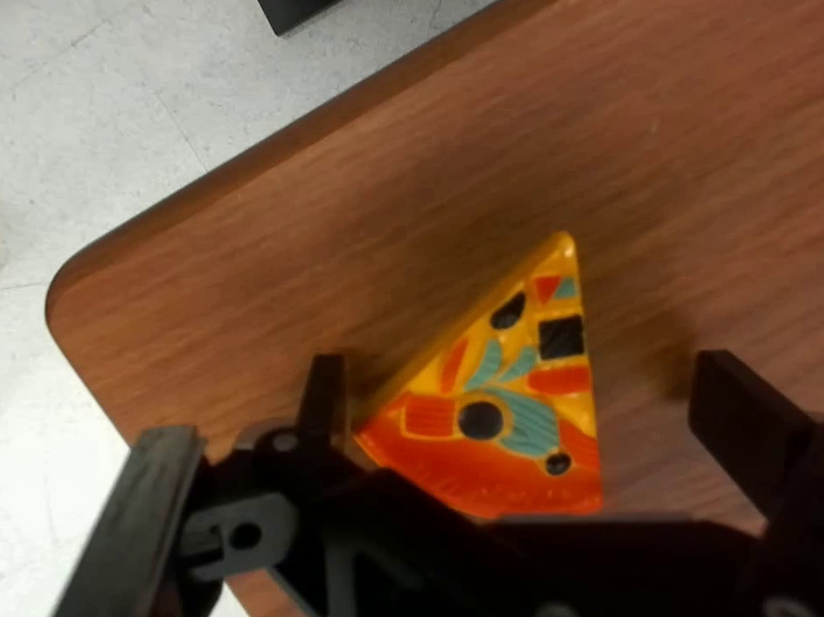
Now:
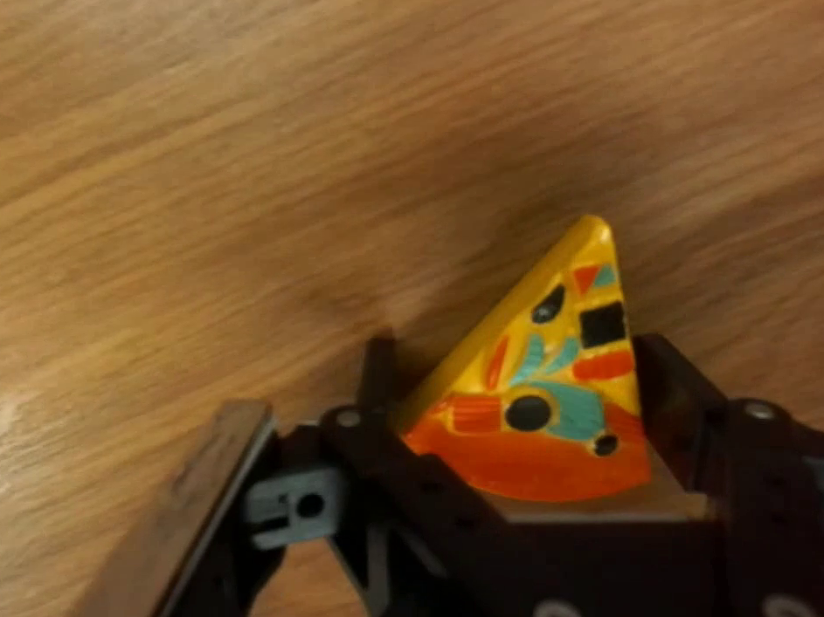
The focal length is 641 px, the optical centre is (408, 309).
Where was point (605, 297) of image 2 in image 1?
moved
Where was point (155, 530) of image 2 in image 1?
on the gripper
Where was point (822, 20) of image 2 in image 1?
out of view
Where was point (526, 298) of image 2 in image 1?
moved
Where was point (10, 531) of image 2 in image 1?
out of view
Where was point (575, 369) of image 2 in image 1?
moved
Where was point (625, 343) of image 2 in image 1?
moved
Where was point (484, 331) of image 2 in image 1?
moved
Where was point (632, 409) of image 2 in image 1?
moved
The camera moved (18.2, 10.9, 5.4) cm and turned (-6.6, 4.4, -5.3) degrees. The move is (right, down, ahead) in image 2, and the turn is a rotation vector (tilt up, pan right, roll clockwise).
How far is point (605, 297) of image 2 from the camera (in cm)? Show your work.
Same point in image 1: it moved, so can't triangulate
Estimated depth ≈ 14.4 cm
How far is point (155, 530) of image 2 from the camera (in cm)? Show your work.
Same point in image 1: it moves with the camera, so can't triangulate
Estimated depth ≈ 9.1 cm
